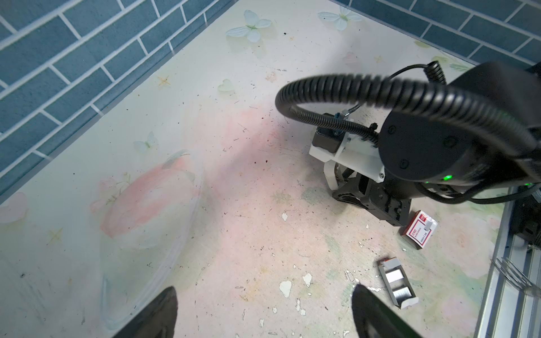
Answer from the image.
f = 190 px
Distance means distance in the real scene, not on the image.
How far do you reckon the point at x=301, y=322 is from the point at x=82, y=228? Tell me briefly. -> That's roughly 369 millimetres.
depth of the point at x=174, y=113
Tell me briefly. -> Depth: 385 millimetres.
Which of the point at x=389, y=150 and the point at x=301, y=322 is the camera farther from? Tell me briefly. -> Looks like the point at x=301, y=322.
